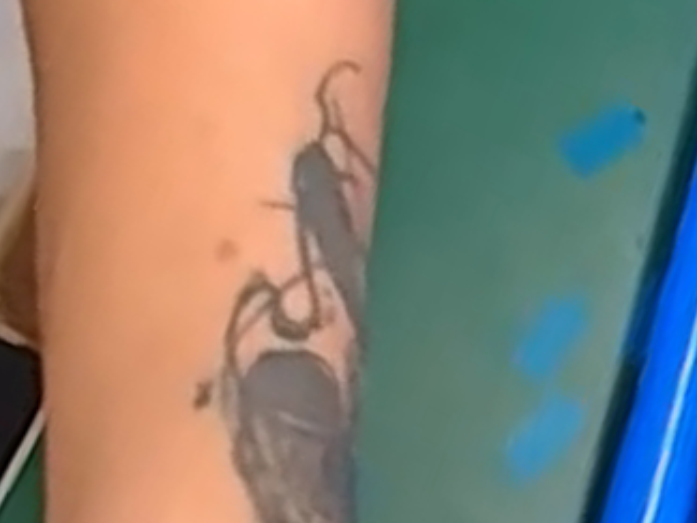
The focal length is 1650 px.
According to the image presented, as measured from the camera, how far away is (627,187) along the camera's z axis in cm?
30.6

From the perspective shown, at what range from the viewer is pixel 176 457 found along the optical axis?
0.199 m

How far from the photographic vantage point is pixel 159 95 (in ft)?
0.773

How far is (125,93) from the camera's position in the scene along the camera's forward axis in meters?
0.241

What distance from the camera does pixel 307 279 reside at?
0.719 feet

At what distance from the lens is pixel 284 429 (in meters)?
0.205

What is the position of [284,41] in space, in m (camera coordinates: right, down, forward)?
(-0.010, -0.033, 0.244)

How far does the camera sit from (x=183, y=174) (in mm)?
227

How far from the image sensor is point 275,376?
0.209 m

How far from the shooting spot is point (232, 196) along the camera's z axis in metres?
0.224
